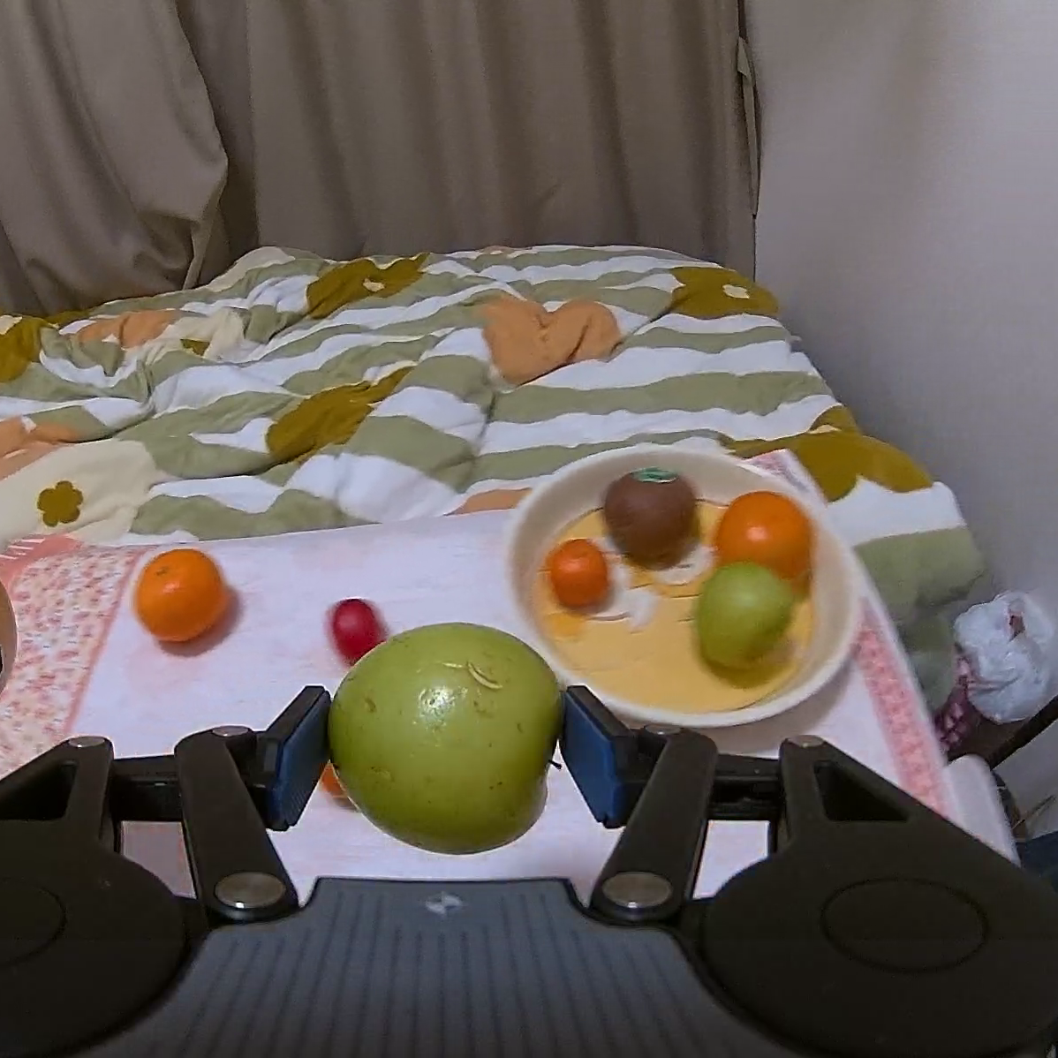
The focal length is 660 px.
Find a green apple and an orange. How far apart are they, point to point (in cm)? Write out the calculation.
Green apple: at (443, 723), depth: about 11.4 cm
Orange: at (184, 595), depth: about 35.5 cm
Difference in the image plane: about 14.7 cm
Depth difference = 35.5 - 11.4 = 24.1 cm
Total distance = sqrt(difference in the image plane^2 + depth difference^2) = sqrt(14.7^2 + 24.1^2) = 28.2 cm
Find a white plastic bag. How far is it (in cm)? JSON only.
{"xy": [1003, 635], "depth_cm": 55.9}
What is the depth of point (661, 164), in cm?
121.8
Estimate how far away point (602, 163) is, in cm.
122.7
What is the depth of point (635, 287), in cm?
98.8
